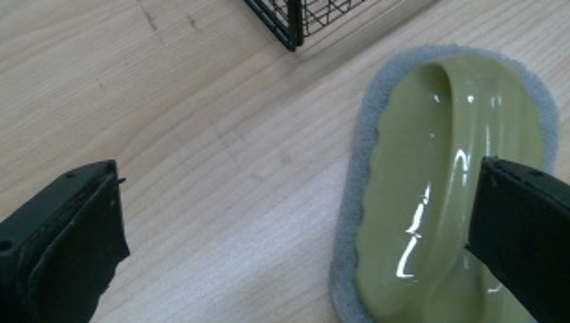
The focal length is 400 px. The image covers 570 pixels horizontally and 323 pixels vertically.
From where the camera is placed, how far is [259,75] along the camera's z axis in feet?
0.702

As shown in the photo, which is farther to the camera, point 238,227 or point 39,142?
point 39,142

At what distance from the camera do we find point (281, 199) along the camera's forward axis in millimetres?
190

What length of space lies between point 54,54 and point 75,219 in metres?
0.204

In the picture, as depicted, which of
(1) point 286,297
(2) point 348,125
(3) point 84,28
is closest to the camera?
(1) point 286,297

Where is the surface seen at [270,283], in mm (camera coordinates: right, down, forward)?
(-7, 53, 177)

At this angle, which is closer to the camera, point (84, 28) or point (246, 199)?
point (246, 199)

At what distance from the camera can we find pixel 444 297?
14.4 centimetres

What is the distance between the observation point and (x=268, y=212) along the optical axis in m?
0.188

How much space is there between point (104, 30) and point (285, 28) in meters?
0.111

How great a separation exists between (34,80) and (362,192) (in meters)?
0.196

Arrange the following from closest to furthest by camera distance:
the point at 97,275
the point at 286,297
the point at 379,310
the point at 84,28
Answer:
the point at 97,275
the point at 379,310
the point at 286,297
the point at 84,28

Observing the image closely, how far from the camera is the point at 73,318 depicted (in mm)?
69

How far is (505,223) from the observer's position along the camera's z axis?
8.6 cm

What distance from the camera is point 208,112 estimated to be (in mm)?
208

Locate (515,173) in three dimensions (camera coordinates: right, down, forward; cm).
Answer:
(4.6, 0.2, 8.5)

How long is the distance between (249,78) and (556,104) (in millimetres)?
147

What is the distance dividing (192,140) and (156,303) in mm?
80

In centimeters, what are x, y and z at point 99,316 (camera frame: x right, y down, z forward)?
(-8.4, 7.0, 17.7)

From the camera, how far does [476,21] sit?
216 mm

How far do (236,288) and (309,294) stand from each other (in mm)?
32

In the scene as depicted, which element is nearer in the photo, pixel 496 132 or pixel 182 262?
pixel 496 132

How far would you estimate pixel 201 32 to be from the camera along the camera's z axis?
227 mm
